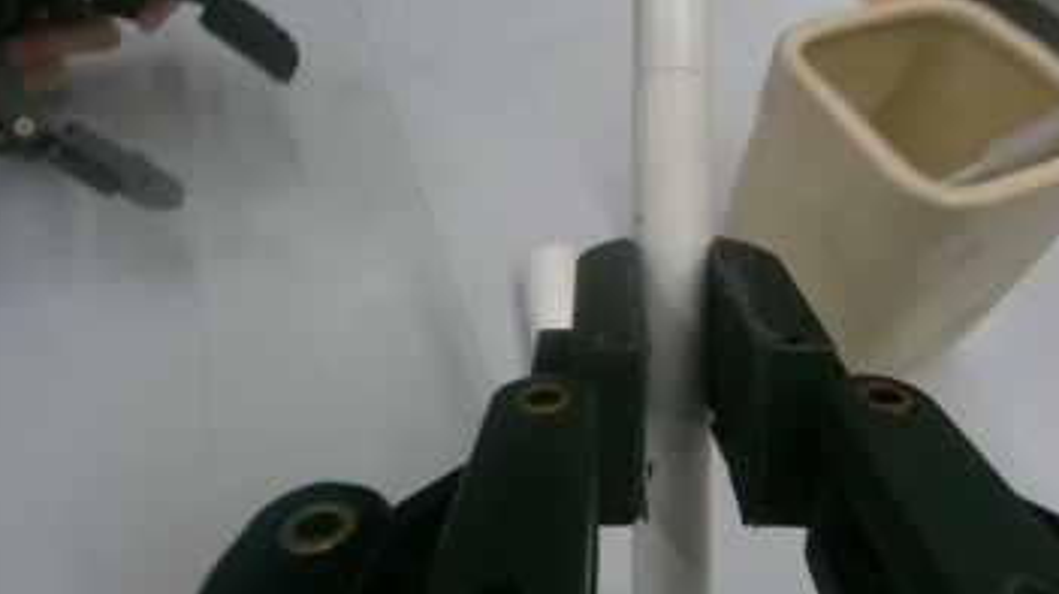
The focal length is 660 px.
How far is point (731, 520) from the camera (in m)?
0.209
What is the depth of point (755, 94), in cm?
34.8
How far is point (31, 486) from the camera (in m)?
0.206
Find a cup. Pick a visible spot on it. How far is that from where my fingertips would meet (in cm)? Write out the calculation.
Where the fingertips would meet: at (666, 296), depth ≈ 11.2 cm
Cup: at (909, 79), depth ≈ 22.9 cm
Forward = object depth - fingertip depth = 22.9 - 11.2 = 11.7 cm
Right of the fingertips ≈ 9.5 cm
Down from the fingertips ≈ -6.9 cm
Distance = sqrt(forward^2 + right^2 + down^2) = sqrt(11.7^2 + 9.5^2 + (-6.9)^2) = 16.6 cm
